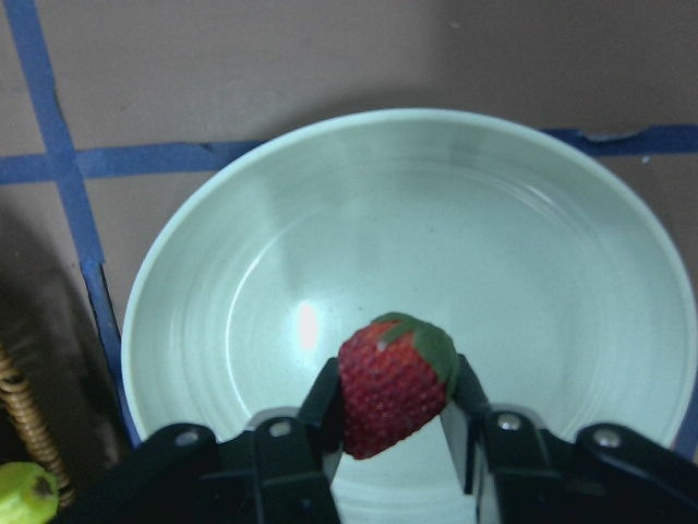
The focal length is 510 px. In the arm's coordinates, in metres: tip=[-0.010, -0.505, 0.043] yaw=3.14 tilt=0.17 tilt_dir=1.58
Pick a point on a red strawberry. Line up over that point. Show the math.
Red strawberry: at (393, 383)
Where the gripper would land: (394, 383)
Gap right in the image: about -0.002 m
Gap up in the image: about 0.017 m
Image right, in the arm's axes = (cos(yaw), sin(yaw)) = (cos(3.14), sin(3.14)) = (-1.000, 0.002)
Image up, in the arm's axes = (-sin(yaw), cos(yaw)) = (-0.002, -1.000)
Move = gap right * image right + gap up * image up = -0.002 * (-1.000, 0.002) + 0.017 * (-0.002, -1.000) = (0.002, -0.017) m
New position = tip + move = (-0.010, -0.505) + (0.002, -0.017) = (-0.008, -0.522) m
Length of the move = sqrt(0.002^2 + (-0.017)^2) = 0.017 m
Lined up to begin with (within 0.02 m)? 0.017 < 0.02, so yes
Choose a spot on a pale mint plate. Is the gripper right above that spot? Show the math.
Pale mint plate: at (218, 218)
Where the gripper would land: (394, 383)
Gap right in the image: about -0.056 m
Gap up in the image: about 0.048 m
Image right, in the arm's axes = (cos(yaw), sin(yaw)) = (cos(3.14), sin(3.14)) = (-1.000, 0.002)
Image up, in the arm's axes = (-sin(yaw), cos(yaw)) = (-0.002, -1.000)
Move = gap right * image right + gap up * image up = -0.056 * (-1.000, 0.002) + 0.048 * (-0.002, -1.000) = (0.056, -0.048) m
New position = tip + move = (-0.010, -0.505) + (0.056, -0.048) = (0.046, -0.553) m
Length of the move = sqrt(0.056^2 + (-0.048)^2) = 0.074 m
Lined up (within 0.02 m)? 0.074 >= 0.02, so no
